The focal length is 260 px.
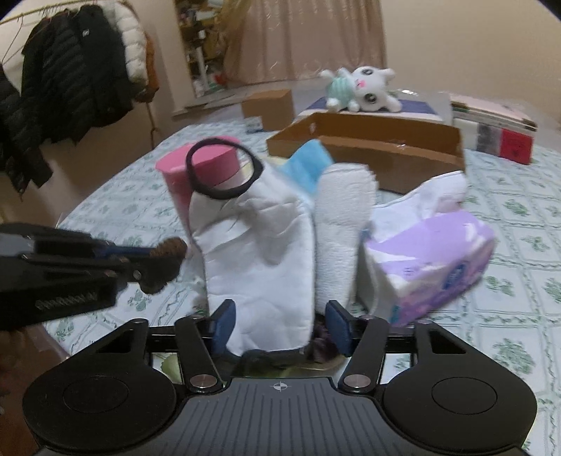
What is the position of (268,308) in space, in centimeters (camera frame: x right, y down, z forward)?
(-0.9, 4.8, 18.9)

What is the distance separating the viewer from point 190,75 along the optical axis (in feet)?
5.508

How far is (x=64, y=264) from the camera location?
9.6 centimetres

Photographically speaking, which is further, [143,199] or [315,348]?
[143,199]

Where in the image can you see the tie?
(168,260)

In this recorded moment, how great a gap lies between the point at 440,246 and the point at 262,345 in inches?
6.17

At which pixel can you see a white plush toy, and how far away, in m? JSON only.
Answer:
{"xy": [365, 88], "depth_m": 0.509}

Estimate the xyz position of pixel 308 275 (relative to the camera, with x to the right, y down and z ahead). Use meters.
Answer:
(0.020, 0.023, 0.181)

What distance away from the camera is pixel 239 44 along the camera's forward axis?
71.65 inches

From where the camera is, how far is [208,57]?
175.4cm

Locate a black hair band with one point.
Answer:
(221, 168)

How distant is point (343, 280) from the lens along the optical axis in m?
0.180

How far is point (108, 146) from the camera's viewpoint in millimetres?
1238

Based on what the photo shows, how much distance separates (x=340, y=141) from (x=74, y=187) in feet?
4.470

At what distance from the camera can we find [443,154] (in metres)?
0.448

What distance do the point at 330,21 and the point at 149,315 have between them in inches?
89.39

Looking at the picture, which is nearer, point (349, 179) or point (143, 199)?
point (349, 179)

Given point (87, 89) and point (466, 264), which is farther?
point (87, 89)

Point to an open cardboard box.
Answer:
(386,147)

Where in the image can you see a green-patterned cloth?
(508, 218)

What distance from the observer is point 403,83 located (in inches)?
43.59

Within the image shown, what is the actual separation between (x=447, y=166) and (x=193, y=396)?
0.373 metres

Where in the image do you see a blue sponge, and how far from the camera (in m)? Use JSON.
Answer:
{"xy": [309, 165], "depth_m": 0.295}
